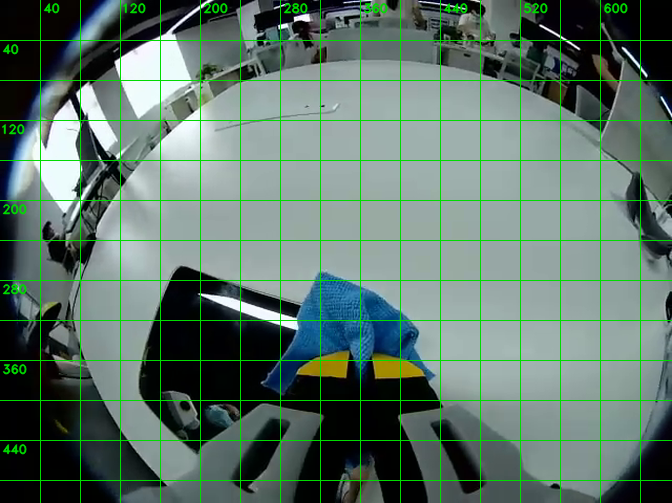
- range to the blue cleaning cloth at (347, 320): 111 millimetres
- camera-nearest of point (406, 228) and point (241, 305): point (241, 305)
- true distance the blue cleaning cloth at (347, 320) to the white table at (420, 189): 154 millimetres
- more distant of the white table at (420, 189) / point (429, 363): the white table at (420, 189)
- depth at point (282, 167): 250 millimetres
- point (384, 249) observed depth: 173 millimetres
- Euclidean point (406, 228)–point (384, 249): 30 millimetres
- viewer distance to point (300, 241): 187 millimetres
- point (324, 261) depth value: 174 millimetres
